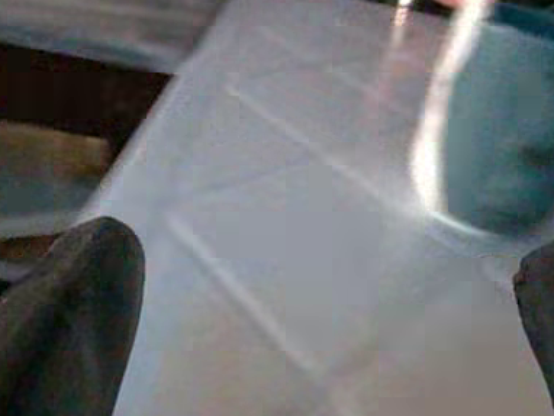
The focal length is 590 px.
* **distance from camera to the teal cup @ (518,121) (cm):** 23.3
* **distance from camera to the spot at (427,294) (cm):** 22.5
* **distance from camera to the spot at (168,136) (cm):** 30.0
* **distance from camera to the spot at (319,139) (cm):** 32.7
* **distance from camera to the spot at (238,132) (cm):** 31.9
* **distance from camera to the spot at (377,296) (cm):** 21.8
